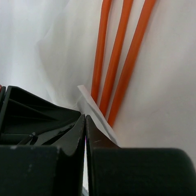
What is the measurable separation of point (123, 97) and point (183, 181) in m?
0.116

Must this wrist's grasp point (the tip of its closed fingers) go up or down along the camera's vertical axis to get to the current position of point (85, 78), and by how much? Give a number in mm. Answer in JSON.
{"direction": "up", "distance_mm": 36}

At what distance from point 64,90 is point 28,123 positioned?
0.071m

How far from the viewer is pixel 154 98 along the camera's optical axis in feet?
0.429

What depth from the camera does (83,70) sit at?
0.561 ft

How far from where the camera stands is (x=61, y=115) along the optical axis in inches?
6.33

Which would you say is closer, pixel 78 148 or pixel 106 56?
pixel 78 148

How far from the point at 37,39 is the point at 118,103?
0.167 meters

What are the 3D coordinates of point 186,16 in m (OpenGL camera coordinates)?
(0.060, 0.055, -0.111)

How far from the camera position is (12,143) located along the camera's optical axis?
105 millimetres

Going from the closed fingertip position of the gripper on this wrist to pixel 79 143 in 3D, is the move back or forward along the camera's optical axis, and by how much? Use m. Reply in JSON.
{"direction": "back", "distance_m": 0.067}

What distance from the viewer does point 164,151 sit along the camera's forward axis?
36 millimetres

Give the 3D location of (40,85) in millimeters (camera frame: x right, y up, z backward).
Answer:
(-87, 19, -239)

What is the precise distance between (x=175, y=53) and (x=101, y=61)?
62 mm

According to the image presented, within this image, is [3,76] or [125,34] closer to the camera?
[125,34]

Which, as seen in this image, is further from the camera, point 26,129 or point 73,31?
point 73,31

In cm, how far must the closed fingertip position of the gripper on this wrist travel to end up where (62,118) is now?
2.4

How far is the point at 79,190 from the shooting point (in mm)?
77

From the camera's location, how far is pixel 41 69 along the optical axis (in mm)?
233

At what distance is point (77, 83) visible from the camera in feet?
0.585

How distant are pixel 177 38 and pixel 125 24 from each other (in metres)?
0.043

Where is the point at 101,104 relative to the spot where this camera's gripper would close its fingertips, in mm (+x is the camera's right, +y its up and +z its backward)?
(15, 9, -6)

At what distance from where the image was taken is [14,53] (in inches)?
11.55

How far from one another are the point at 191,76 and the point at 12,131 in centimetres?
13.6

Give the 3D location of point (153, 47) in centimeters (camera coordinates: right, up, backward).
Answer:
(4.3, 4.0, -12.7)

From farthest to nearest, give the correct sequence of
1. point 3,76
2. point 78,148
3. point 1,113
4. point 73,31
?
point 3,76 → point 73,31 → point 1,113 → point 78,148

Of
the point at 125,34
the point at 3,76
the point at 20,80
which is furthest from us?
the point at 3,76
